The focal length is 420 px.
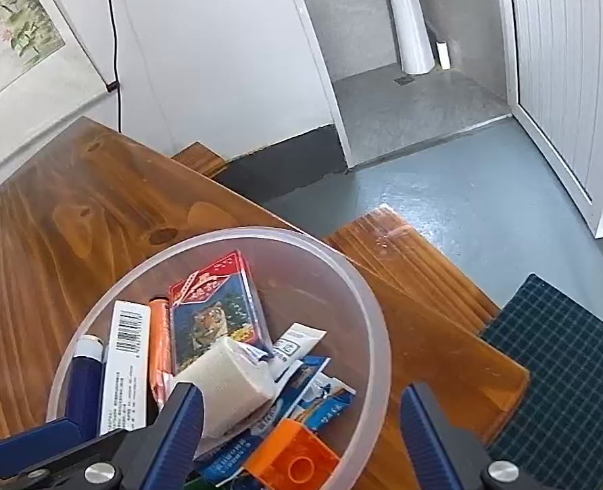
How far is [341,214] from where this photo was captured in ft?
4.778

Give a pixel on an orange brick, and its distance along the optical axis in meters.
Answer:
(295, 466), 0.161 meters

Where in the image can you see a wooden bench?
(417, 283)

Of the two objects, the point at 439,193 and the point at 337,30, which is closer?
the point at 439,193

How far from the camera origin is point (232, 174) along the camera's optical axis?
1.492 meters

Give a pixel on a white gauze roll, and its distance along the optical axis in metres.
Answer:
(228,388), 0.179 metres

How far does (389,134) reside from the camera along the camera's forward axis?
5.624 feet

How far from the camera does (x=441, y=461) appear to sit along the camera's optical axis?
0.076 m

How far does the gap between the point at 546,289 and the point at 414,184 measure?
0.999m

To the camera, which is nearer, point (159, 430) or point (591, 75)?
point (159, 430)

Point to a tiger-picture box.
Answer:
(218, 313)

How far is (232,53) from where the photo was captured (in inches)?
47.68

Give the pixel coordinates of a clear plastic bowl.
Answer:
(370, 310)

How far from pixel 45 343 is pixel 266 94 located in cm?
117.1

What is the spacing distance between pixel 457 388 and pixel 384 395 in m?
0.051

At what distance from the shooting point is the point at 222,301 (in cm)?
24.7

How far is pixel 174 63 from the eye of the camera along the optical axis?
118.4 centimetres

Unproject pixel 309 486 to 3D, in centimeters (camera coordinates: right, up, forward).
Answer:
(0.4, -10.5, 16.0)

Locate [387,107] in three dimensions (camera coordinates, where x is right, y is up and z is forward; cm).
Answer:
(40.2, 65.9, 187.5)

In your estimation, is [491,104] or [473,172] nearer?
[473,172]

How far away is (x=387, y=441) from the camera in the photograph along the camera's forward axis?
192mm

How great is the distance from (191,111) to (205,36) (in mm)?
259
